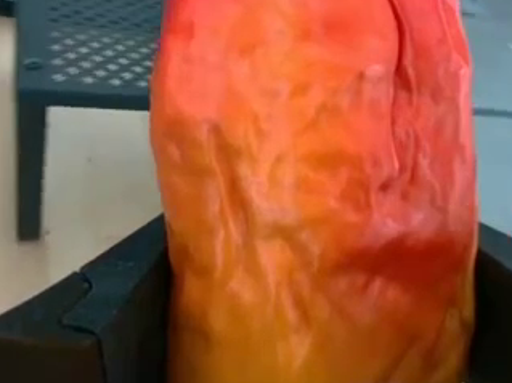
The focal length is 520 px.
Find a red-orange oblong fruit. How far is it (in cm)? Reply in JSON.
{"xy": [312, 143], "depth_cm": 7.1}
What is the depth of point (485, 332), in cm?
7.9
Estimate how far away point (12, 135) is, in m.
0.436
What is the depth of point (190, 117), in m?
0.074
